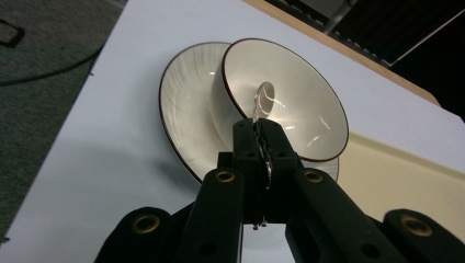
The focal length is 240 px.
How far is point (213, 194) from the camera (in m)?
0.07
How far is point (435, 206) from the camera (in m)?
0.33
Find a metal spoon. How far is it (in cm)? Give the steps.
Location: (263, 110)
Opposite edges: (254, 100), (273, 102)
Apparent size = √((273 - 254)² + (102 - 100)²) = 19 px
Actual size ≈ 1.7 cm
Distance from the camera = focal length · actual size / apparent size = 240 · 1.7 / 19 = 21.5 cm
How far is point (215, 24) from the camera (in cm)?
30.9
